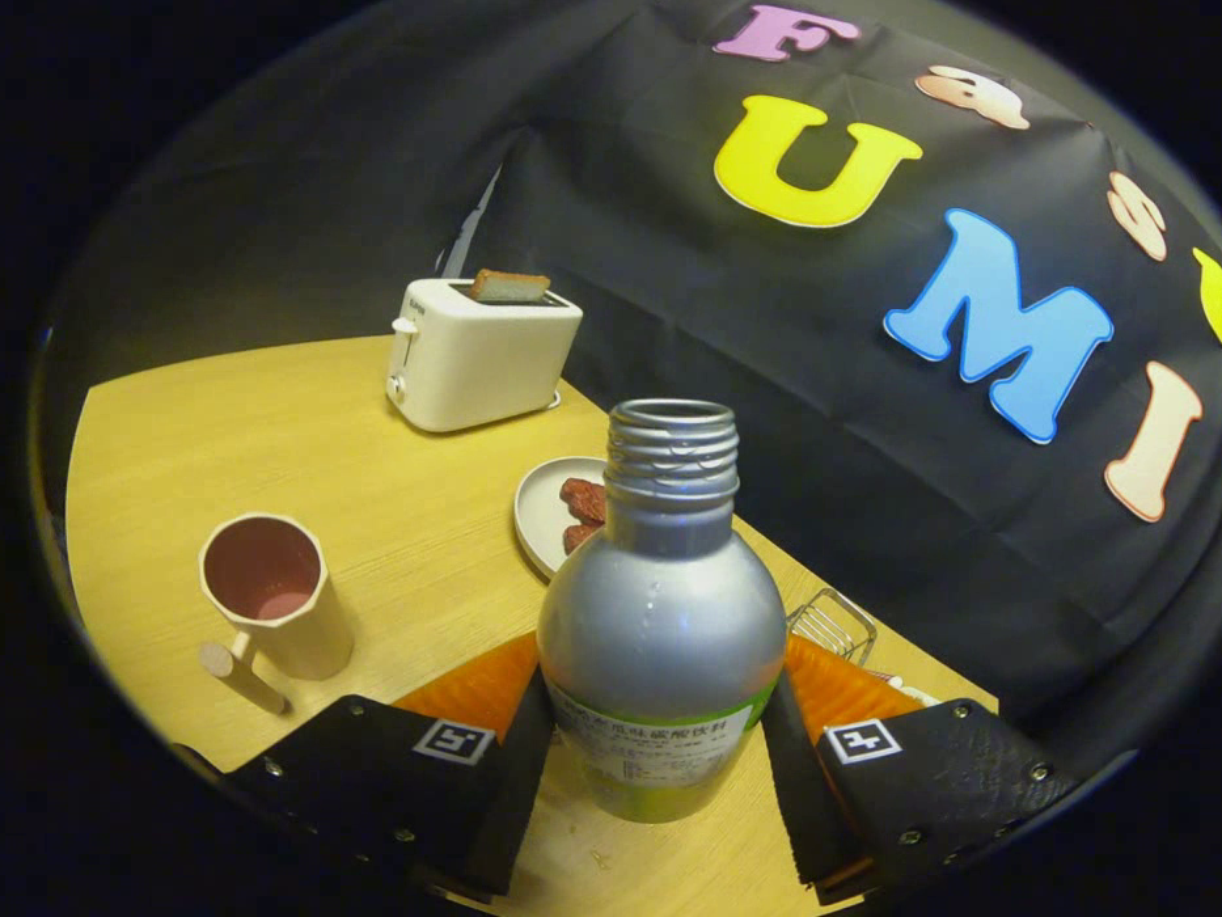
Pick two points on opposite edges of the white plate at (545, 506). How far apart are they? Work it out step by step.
Physical size ≈ 7.5 cm
Edge pixels: (516, 492), (581, 521)
Apparent size = √((581 − 516)² + (521 − 492)²) = 71 px
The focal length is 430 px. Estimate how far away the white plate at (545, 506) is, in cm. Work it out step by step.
Distance = focal length × physical size ÷ apparent size = 430 × 7.5 ÷ 71 = 45.4 cm
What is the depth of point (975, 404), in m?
0.49
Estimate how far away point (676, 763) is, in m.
0.09
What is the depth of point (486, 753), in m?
0.06
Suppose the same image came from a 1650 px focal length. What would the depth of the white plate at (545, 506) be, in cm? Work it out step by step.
Distance = focal length × physical size ÷ apparent size = 1650 × 7.5 ÷ 71 = 174.3 cm
